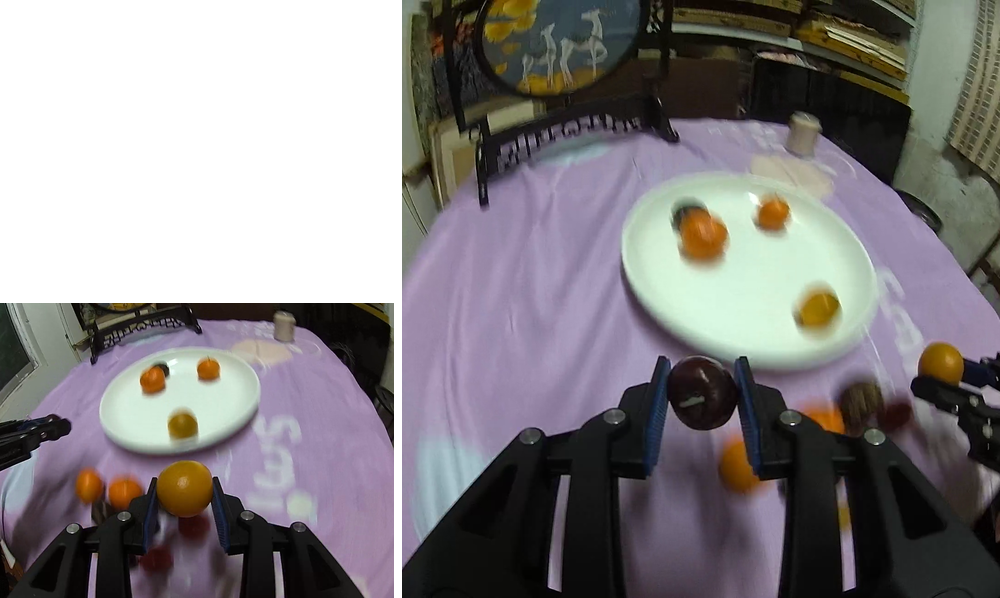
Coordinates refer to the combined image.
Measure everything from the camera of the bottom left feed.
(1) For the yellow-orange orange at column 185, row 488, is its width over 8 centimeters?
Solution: No.
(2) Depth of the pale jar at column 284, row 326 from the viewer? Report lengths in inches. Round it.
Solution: 15 inches.
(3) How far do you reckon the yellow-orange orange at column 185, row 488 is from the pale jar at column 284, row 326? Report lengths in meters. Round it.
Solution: 0.52 meters.
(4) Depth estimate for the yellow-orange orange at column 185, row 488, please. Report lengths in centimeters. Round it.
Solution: 10 centimeters.
